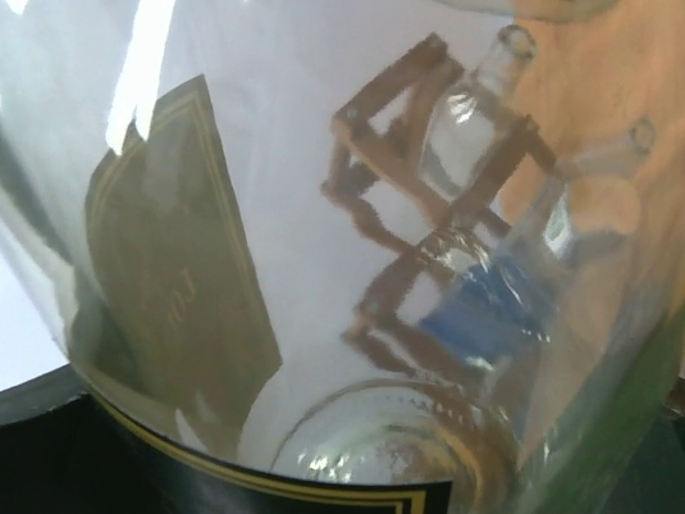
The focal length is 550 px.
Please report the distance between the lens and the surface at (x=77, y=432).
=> Its depth is about 3.0in.
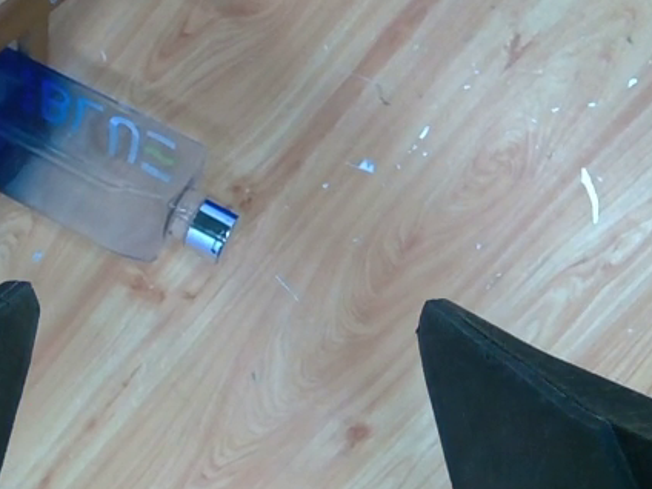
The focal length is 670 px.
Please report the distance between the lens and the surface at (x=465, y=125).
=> Its depth is about 17.0in.
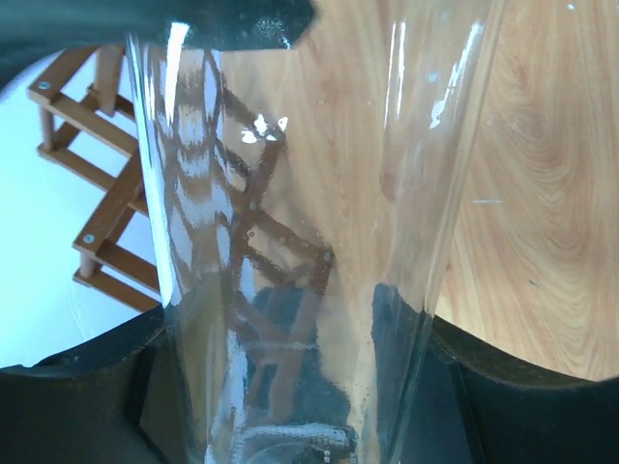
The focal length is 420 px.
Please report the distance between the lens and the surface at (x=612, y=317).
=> Its depth is about 9.7in.
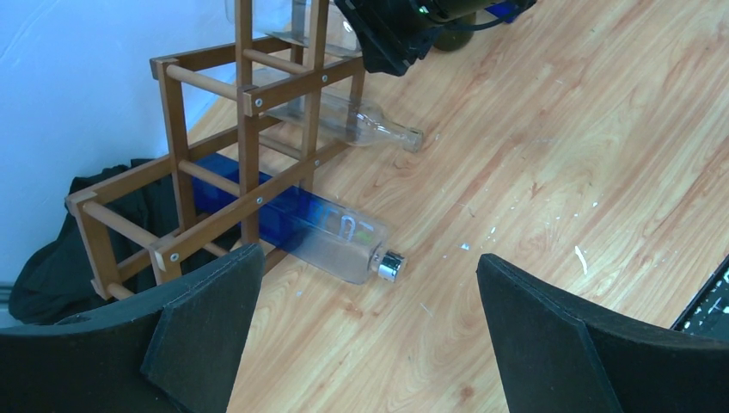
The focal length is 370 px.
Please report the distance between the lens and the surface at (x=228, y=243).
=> Its depth is about 21.6in.
